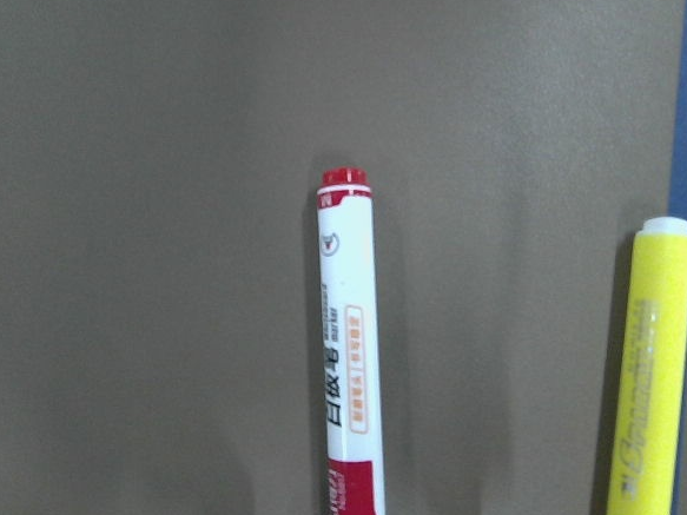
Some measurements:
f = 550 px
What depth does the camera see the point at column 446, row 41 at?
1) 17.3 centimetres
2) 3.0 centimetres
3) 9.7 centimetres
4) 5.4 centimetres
1)
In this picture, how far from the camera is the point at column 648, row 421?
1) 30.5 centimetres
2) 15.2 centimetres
2)
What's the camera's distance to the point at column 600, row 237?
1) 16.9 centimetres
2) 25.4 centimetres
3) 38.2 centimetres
1)
